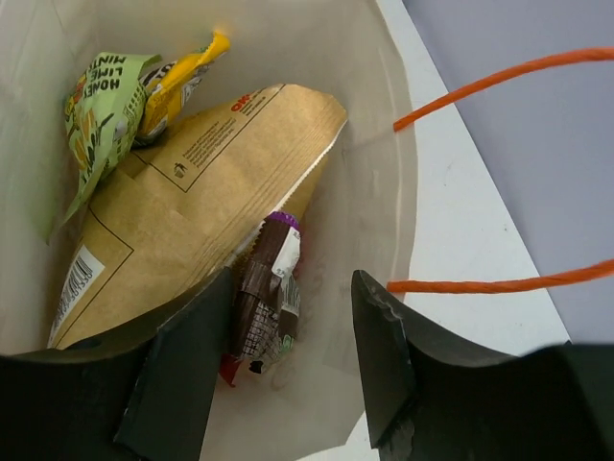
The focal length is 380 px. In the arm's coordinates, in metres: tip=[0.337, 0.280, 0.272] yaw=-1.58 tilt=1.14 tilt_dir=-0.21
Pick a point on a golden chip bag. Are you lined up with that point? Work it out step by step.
Golden chip bag: at (172, 221)
Going straight down, the gripper lands at: (286, 279)
Gap right in the image ≈ -0.044 m
Gap up in the image ≈ 0.027 m
Image right, in the arm's axes = (cos(yaw), sin(yaw)) = (cos(-1.58), sin(-1.58)) = (-0.009, -1.000)
Image up, in the arm's axes = (-sin(yaw), cos(yaw)) = (1.000, -0.009)
Move = gap right × image right + gap up × image up = -0.044 × (-0.009, -1.000) + 0.027 × (1.000, -0.009) = (0.027, 0.044) m
Goal = tip + move = (0.337, 0.280) + (0.027, 0.044) = (0.364, 0.324) m
Length of the move = √(0.027² + 0.044²) = 0.052 m
Lined up (within 0.02 m)? 0.052 ≥ 0.02, so no
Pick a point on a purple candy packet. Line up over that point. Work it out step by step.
Purple candy packet: at (269, 289)
Going straight down, the gripper lands at: (286, 279)
Gap right in the image ≈ -0.008 m
Gap up in the image ≈ -0.005 m
Image right, in the arm's axes = (cos(yaw), sin(yaw)) = (cos(-1.58), sin(-1.58)) = (-0.009, -1.000)
Image up, in the arm's axes = (-sin(yaw), cos(yaw)) = (1.000, -0.009)
Move = gap right × image right + gap up × image up = -0.008 × (-0.009, -1.000) + (-0.005) × (1.000, -0.009) = (-0.005, 0.008) m
Goal = tip + move = (0.337, 0.280) + (-0.005, 0.008) = (0.332, 0.288) m
Length of the move = √((-0.005)² + 0.008²) = 0.009 m
Lined up already (within 0.02 m)? 0.009 < 0.02, so yes
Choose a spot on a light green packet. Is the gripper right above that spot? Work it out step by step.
Light green packet: at (100, 116)
Going straight down, the gripper lands at: (286, 279)
Gap right in the image ≈ -0.078 m
Gap up in the image ≈ 0.065 m
Image right, in the arm's axes = (cos(yaw), sin(yaw)) = (cos(-1.58), sin(-1.58)) = (-0.009, -1.000)
Image up, in the arm's axes = (-sin(yaw), cos(yaw)) = (1.000, -0.009)
Move = gap right × image right + gap up × image up = -0.078 × (-0.009, -1.000) + 0.065 × (1.000, -0.009) = (0.066, 0.077) m
Goal = tip + move = (0.337, 0.280) + (0.066, 0.077) = (0.403, 0.357) m
Length of the move = √(0.066² + 0.077²) = 0.101 m
Lined up (within 0.02 m)? 0.101 ≥ 0.02, so no
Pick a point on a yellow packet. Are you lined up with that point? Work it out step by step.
Yellow packet: at (186, 68)
Going straight down, the gripper lands at: (286, 279)
Gap right in the image ≈ -0.044 m
Gap up in the image ≈ 0.107 m
Image right, in the arm's axes = (cos(yaw), sin(yaw)) = (cos(-1.58), sin(-1.58)) = (-0.009, -1.000)
Image up, in the arm's axes = (-sin(yaw), cos(yaw)) = (1.000, -0.009)
Move = gap right × image right + gap up × image up = -0.044 × (-0.009, -1.000) + 0.107 × (1.000, -0.009) = (0.107, 0.043) m
Goal = tip + move = (0.337, 0.280) + (0.107, 0.043) = (0.444, 0.323) m
Length of the move = √(0.107² + 0.043²) = 0.115 m
Lined up (within 0.02 m)? 0.115 ≥ 0.02, so no
